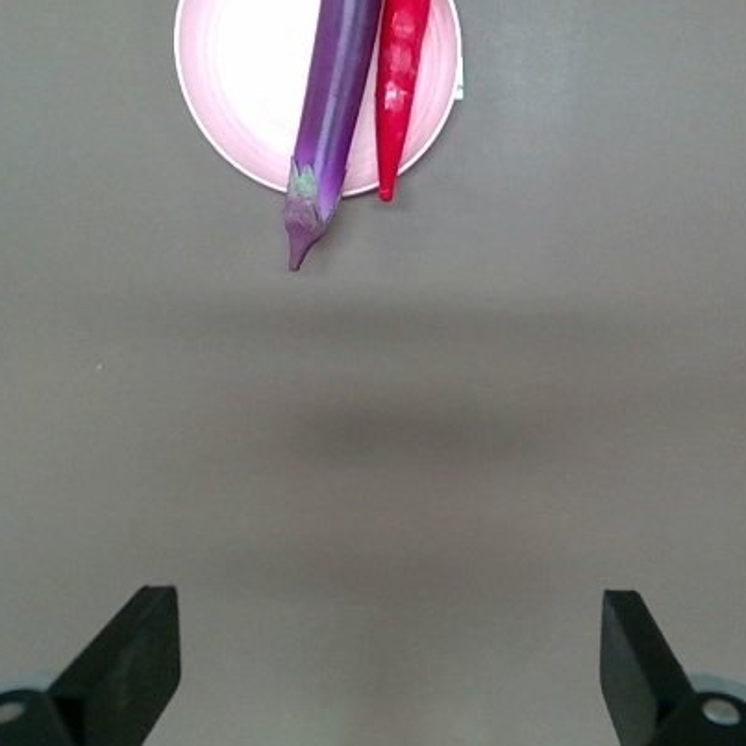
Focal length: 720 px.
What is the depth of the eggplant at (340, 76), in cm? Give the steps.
True size: about 3.6 cm
Edges: (310, 71), (365, 81)
Apparent size = sqrt((365 - 310)^2 + (81 - 71)^2) = 56 px
Distance = focal length * true size / apparent size = 720 * 3.6 / 56 = 46.3 cm
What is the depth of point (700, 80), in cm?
52.4
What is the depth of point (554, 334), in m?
0.561
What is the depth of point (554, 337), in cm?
56.2
